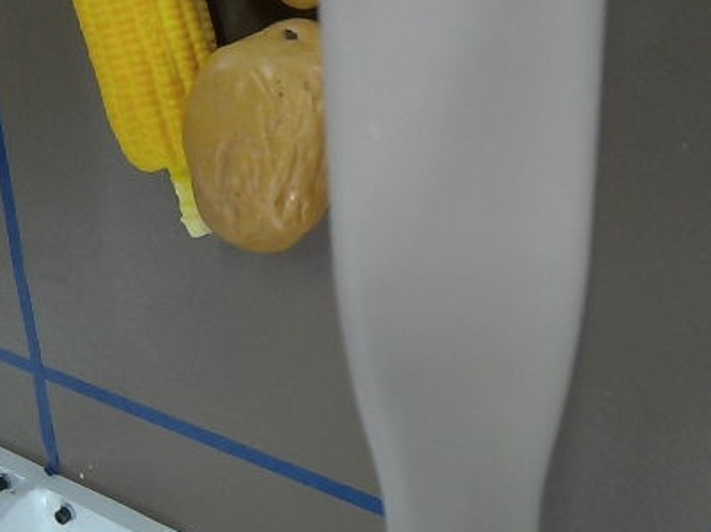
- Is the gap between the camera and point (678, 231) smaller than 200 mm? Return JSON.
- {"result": false}
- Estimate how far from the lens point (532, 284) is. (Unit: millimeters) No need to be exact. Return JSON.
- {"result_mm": 125}
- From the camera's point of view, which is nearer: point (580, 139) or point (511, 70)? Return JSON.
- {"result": "point (511, 70)"}
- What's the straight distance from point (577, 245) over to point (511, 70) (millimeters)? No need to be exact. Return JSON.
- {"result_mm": 34}
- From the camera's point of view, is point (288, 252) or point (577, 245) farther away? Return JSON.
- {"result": "point (288, 252)"}
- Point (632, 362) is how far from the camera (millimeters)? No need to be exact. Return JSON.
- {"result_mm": 303}
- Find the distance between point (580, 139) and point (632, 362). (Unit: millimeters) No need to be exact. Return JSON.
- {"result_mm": 176}
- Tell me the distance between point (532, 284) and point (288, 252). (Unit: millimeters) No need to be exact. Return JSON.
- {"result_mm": 253}
